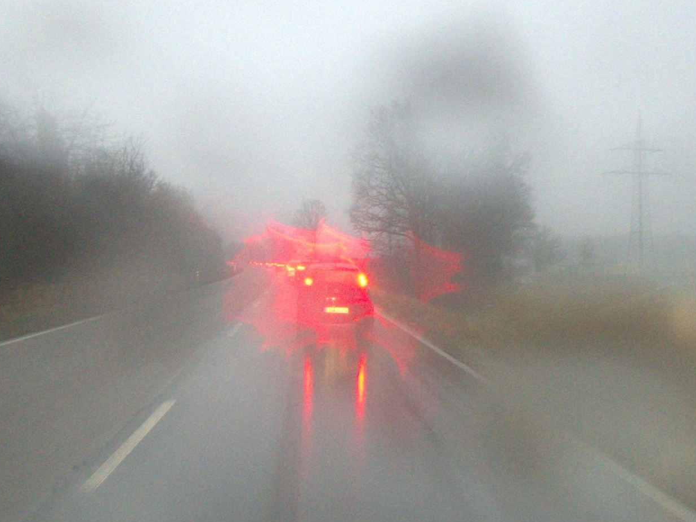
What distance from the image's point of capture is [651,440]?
7753 mm

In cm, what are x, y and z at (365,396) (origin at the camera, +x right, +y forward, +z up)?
(36, 1845, -262)

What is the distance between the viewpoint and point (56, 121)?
51.9 m

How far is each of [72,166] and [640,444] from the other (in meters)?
37.0

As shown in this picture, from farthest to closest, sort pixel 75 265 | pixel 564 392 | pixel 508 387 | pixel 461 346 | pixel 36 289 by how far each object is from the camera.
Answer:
pixel 75 265 > pixel 36 289 > pixel 461 346 > pixel 508 387 > pixel 564 392

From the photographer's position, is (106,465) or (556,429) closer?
(106,465)

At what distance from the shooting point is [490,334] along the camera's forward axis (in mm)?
16847

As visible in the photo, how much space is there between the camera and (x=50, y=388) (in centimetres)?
1055

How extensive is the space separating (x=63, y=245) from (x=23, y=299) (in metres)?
10.2

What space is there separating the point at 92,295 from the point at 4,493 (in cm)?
3026

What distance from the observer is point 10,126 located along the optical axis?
32249mm

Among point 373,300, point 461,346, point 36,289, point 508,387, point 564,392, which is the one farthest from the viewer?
point 36,289

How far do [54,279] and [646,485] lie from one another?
29.8 metres

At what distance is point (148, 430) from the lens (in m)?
8.11

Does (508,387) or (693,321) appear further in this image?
(508,387)

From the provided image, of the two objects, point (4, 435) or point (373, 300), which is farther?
point (373, 300)

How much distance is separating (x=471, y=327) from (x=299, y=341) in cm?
373

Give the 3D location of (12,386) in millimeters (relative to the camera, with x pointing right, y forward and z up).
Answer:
(-4053, 10911, -1435)

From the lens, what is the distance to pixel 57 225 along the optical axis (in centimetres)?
3656

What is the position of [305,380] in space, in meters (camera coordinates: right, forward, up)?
(-0.86, 18.39, -2.30)

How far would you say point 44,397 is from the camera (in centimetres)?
962

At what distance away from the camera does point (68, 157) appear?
1624 inches

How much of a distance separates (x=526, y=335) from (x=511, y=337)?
7.05ft
